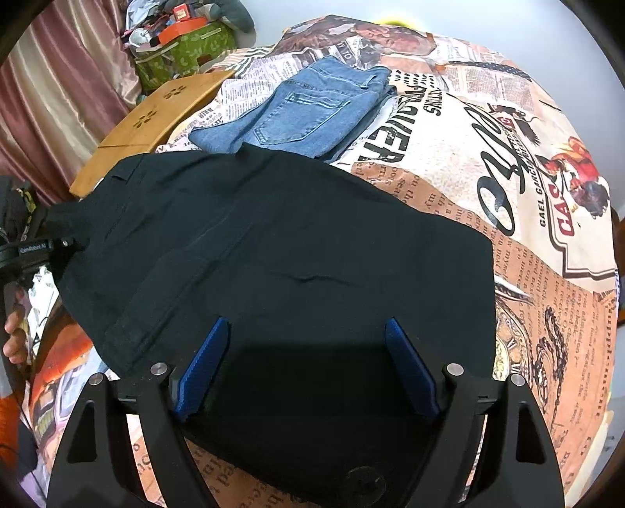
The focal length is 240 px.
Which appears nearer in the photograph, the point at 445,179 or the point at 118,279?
the point at 118,279

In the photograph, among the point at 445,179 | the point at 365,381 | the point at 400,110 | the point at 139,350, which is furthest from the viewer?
the point at 400,110

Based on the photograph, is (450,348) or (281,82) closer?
(450,348)

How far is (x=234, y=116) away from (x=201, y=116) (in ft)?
0.209

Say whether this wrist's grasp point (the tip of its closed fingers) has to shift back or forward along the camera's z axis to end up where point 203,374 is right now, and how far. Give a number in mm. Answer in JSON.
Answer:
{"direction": "back", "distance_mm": 50}

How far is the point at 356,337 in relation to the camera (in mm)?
122

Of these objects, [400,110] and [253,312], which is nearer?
[253,312]

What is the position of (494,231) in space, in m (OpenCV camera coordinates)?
(0.182, -0.027, 0.180)

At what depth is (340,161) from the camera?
21.4 cm

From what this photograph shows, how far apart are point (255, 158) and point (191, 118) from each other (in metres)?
0.276

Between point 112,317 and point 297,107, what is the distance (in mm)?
362

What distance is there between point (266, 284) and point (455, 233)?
0.141 metres

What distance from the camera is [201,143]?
31.0cm

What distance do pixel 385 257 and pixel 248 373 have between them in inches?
4.23

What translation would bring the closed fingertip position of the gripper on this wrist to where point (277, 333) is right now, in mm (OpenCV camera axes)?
(-17, 5, 1)

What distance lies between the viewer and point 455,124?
0.206m

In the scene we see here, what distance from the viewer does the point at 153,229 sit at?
0.186 meters

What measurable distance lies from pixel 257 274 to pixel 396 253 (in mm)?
91

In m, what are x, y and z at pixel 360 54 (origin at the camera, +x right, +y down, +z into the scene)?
(0.117, -0.435, 0.366)

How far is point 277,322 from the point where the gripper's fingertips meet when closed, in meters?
0.018

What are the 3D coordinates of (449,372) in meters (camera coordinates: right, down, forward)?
(0.049, 0.039, 0.066)

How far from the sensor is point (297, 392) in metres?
0.110

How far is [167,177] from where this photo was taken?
20.4 cm

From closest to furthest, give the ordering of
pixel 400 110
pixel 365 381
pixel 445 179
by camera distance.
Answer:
1. pixel 365 381
2. pixel 445 179
3. pixel 400 110

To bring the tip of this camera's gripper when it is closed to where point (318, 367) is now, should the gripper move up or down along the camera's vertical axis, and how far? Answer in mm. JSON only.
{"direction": "down", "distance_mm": 19}

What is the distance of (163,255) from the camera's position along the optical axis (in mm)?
170

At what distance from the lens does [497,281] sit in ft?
0.538
